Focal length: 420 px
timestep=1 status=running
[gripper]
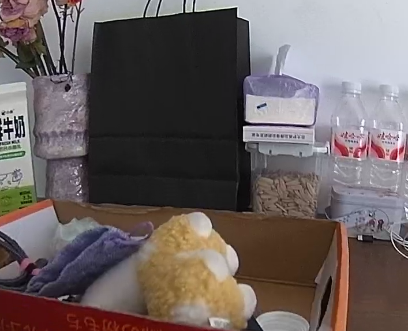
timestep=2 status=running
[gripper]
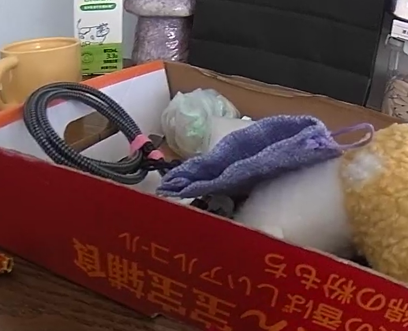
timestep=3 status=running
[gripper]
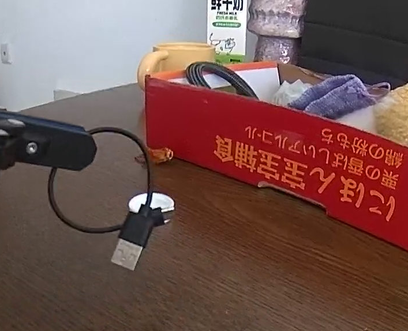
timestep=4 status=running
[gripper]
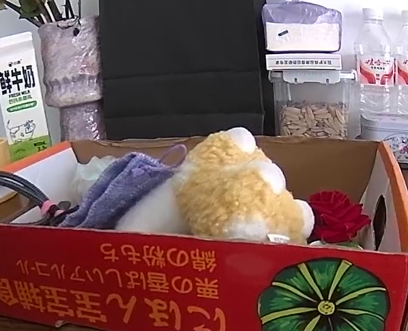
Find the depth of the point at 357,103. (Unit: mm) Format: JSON {"result_mm": 619}
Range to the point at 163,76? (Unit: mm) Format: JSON {"result_mm": 647}
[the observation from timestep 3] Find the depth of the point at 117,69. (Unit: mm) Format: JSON {"result_mm": 1241}
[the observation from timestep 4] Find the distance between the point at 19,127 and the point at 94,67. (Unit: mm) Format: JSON {"result_mm": 157}
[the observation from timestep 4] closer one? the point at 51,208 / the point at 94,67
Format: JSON {"result": "point at 51,208"}
